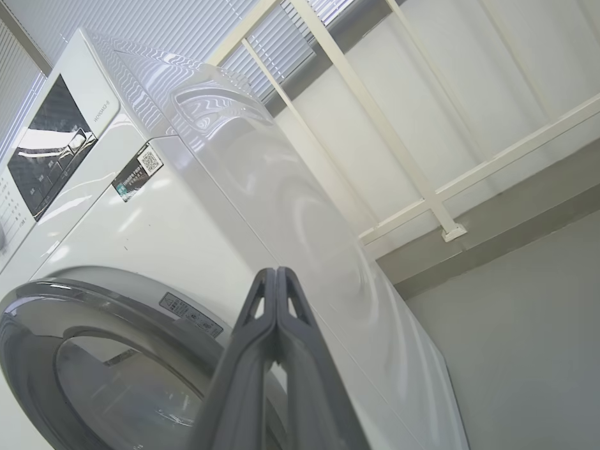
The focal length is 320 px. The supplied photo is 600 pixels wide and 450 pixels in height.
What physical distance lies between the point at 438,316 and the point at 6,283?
3.235ft

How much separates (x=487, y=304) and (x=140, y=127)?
2.957 feet

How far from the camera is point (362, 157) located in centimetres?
108.6

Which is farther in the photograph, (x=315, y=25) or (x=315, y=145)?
(x=315, y=145)

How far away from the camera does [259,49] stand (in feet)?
3.174

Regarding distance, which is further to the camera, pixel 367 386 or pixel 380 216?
pixel 380 216

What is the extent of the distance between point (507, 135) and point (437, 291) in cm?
50.3

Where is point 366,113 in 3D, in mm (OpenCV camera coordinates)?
(208, -352, 1025)

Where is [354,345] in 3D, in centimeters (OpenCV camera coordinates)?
(6.2, 13.8, 36.9)

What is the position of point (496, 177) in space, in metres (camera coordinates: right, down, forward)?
(0.644, -0.156, 1.100)

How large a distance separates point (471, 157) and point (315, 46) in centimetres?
58.2

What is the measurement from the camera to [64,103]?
0.295m

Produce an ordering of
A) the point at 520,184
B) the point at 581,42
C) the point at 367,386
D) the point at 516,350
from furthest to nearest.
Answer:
the point at 520,184
the point at 581,42
the point at 516,350
the point at 367,386

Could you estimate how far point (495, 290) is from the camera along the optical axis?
0.877 meters

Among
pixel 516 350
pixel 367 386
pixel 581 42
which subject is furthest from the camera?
pixel 581 42

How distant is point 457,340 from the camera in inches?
32.26

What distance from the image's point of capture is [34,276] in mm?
373

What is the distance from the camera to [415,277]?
1.039 metres

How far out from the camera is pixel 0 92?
1250 millimetres

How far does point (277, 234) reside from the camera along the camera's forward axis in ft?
1.203

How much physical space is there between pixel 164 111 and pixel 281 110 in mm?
788

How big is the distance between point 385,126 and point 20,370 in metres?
1.027

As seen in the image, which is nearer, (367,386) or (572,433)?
(367,386)
